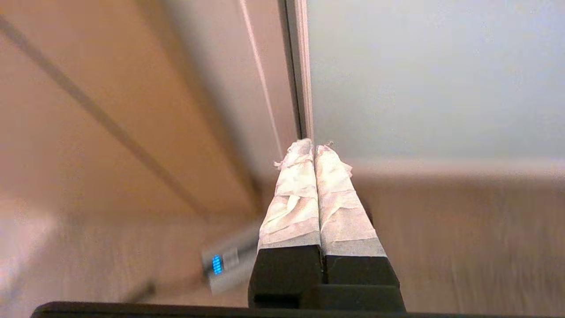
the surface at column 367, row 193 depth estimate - 88cm.
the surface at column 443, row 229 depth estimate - 79cm.
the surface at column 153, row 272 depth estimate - 86cm.
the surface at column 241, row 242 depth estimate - 87cm.
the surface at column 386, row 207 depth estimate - 85cm.
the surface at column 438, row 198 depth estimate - 84cm.
